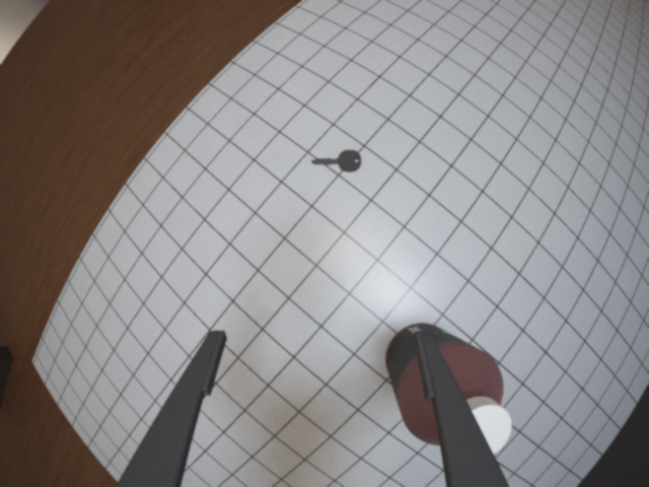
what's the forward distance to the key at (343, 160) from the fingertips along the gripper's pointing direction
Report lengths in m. Counting only the direction the gripper points, the key at (343, 160) is ahead of the jaw tips by 0.215 m.
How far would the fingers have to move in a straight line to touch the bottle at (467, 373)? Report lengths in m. The gap between the jaw tips and the bottle at (467, 373) is about 0.086 m.
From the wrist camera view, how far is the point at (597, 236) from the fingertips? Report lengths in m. Straight-line range from the fingertips to the point at (597, 236): 0.352 m.
